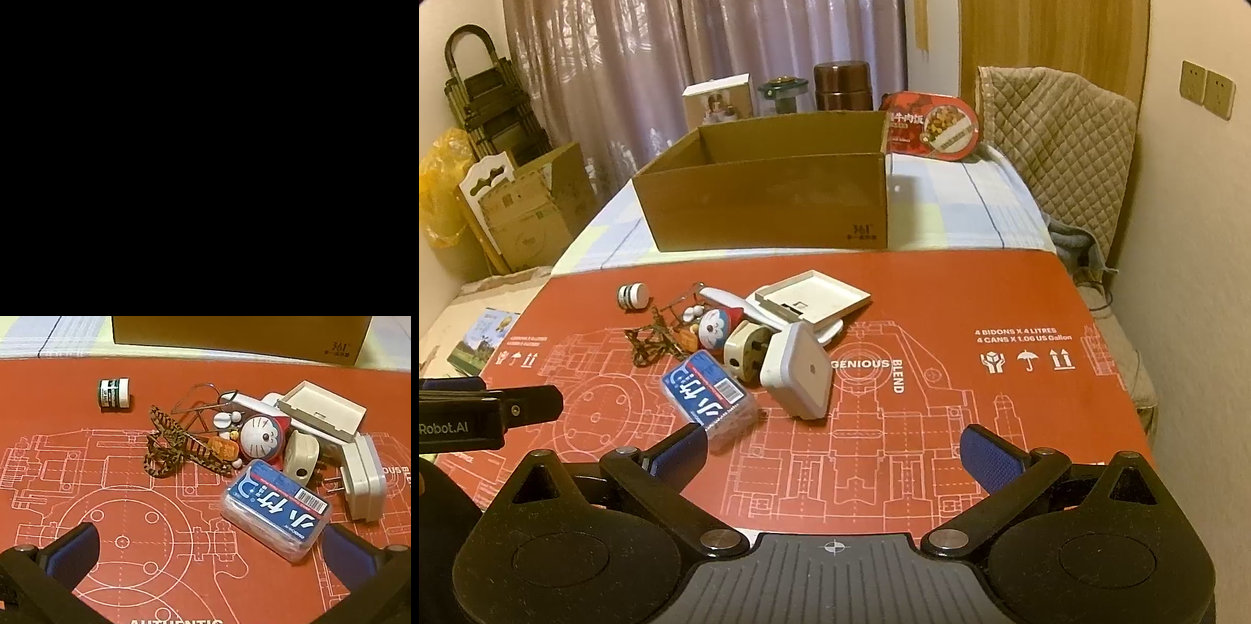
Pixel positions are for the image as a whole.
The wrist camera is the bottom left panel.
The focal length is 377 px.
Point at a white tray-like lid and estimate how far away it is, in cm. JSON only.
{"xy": [322, 411], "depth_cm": 41.1}
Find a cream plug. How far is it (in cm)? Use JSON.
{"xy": [301, 458], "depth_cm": 31.9}
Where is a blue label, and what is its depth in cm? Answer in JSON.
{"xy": [275, 514], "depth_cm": 29.1}
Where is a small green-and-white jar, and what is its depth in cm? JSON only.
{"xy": [114, 393], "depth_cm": 38.3}
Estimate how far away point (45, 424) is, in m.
0.376
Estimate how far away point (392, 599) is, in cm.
7.1
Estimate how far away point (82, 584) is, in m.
0.264
